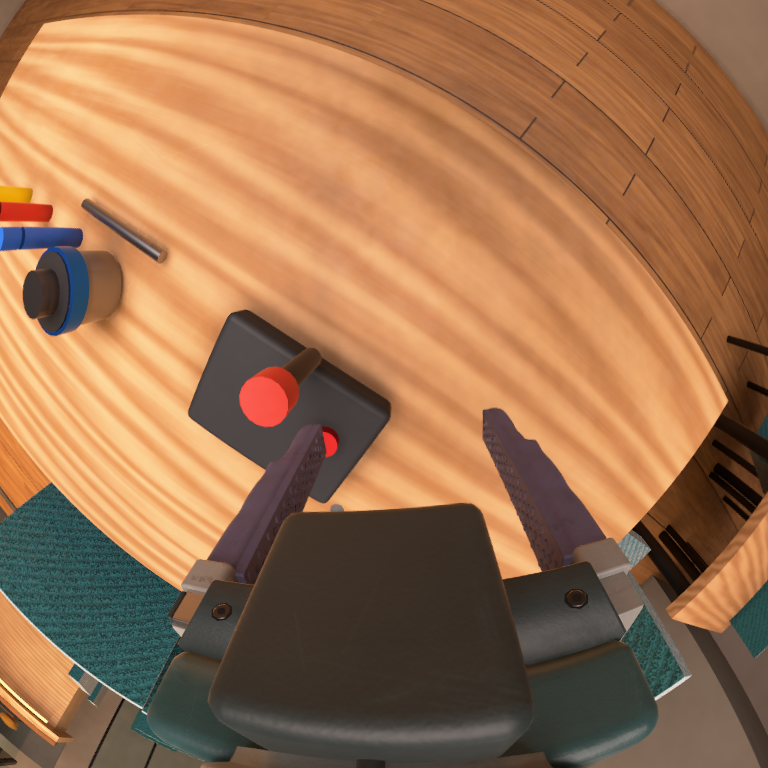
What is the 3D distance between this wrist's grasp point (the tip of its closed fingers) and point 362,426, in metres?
0.14

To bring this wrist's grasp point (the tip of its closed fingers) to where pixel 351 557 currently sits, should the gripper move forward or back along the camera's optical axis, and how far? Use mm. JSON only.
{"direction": "back", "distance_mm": 128}

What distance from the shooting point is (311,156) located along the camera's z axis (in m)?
0.27

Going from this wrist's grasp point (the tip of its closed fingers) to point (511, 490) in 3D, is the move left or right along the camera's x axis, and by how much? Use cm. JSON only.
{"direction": "right", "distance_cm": 3.7}

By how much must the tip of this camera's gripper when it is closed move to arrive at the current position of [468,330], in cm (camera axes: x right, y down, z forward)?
(7.2, -7.6, 14.5)

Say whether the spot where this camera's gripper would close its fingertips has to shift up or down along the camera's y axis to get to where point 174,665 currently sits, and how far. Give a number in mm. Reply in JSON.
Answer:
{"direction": "down", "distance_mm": 25}

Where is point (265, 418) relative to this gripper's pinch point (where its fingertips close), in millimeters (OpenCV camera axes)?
(-77, -5, 14)

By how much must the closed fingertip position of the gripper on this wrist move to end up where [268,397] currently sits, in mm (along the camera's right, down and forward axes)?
(-73, -17, 11)

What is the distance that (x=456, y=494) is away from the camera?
0.37 meters

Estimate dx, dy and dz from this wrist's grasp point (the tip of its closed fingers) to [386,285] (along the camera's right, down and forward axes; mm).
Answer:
(-7, -116, 135)

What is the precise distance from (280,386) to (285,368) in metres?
0.04

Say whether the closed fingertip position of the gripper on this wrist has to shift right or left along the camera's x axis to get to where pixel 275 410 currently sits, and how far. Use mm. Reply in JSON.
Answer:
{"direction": "left", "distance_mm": 70}

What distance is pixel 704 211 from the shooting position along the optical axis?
831mm

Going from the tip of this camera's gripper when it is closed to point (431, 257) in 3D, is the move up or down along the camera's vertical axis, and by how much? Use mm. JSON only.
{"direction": "up", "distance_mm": 142}

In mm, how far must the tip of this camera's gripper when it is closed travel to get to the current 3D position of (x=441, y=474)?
215

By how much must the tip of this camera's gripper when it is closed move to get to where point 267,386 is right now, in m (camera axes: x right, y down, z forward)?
(-0.073, -0.023, 0.009)

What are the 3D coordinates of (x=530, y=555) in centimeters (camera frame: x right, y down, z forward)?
(20.7, 24.2, 39.7)

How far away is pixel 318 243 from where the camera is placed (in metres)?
0.29

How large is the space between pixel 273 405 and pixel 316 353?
0.10 meters
